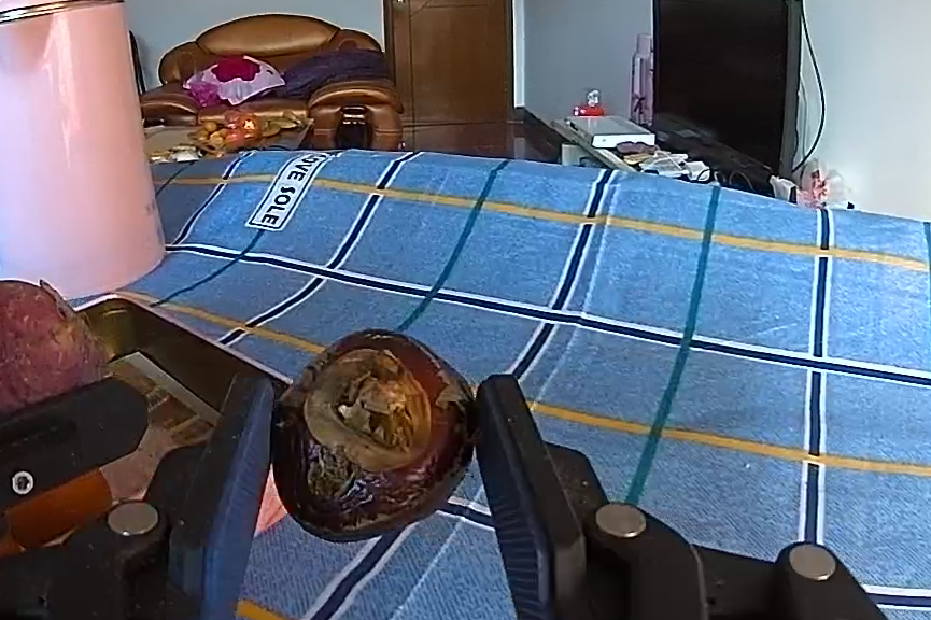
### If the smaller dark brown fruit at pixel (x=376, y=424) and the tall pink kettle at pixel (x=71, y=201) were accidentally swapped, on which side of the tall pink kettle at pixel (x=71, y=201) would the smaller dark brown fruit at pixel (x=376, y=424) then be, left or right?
left

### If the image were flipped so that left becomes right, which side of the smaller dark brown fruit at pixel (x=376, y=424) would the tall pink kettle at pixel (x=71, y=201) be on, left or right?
right

